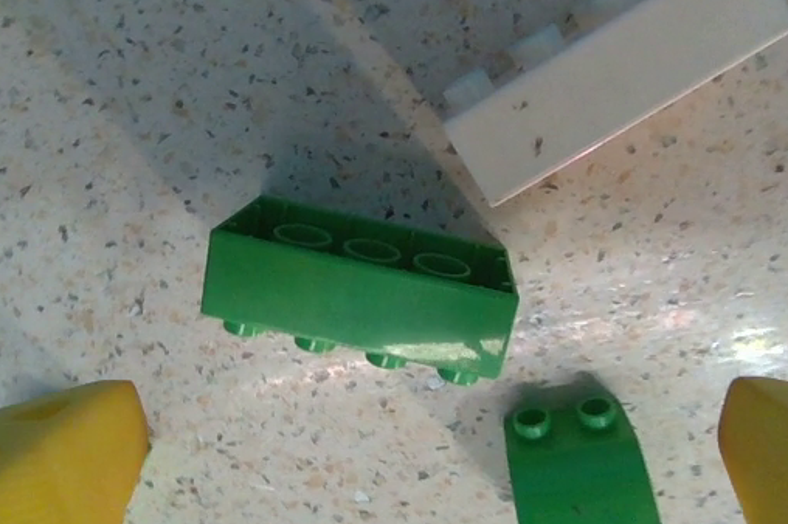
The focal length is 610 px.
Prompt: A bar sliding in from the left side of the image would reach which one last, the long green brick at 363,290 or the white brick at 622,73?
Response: The white brick

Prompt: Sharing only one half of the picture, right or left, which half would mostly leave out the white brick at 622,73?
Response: Left

